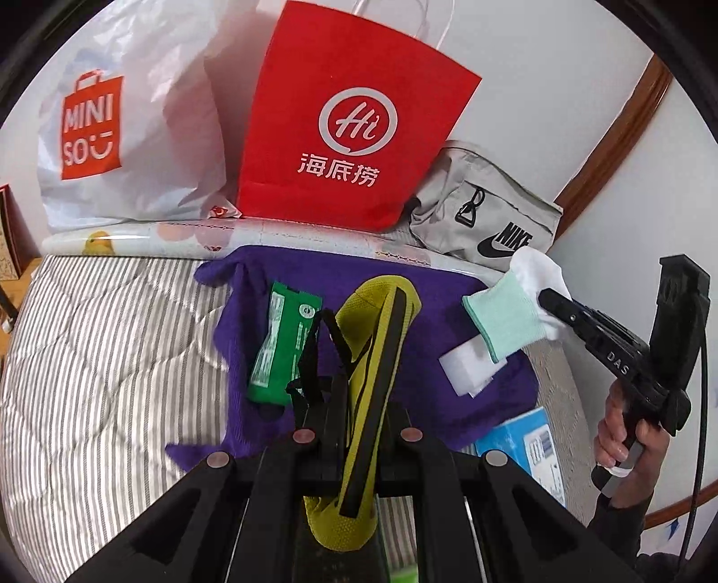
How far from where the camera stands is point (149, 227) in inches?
8.49

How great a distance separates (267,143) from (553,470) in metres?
0.48

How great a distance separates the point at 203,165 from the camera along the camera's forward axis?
0.752 ft

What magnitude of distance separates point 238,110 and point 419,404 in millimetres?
373

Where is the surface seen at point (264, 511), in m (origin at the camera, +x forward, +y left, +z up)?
(0.046, 0.020, -0.044)

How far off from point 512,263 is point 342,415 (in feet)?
0.70

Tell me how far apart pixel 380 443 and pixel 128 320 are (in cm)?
25.6

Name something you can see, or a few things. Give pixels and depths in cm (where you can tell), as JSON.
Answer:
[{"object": "white bag", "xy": [135, 112]}, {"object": "purple cloth", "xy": [431, 287], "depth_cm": 34.6}, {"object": "red bag", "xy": [350, 117], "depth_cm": 23.6}, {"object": "glove", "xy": [516, 305], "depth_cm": 22.1}, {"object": "striped bed", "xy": [112, 337]}, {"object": "green packet", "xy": [283, 341], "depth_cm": 23.9}]

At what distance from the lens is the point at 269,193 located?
0.30 m

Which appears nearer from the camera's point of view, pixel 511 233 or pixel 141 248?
pixel 141 248

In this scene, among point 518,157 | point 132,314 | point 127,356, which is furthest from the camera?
point 518,157

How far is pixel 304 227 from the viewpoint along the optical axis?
0.30 m

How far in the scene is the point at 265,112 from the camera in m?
0.21

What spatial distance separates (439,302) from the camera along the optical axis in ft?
1.15

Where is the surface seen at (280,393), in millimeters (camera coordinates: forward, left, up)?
(211, 60, -66)

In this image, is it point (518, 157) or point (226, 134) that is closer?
point (226, 134)

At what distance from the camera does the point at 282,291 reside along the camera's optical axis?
10.60 inches

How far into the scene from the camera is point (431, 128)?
260 millimetres
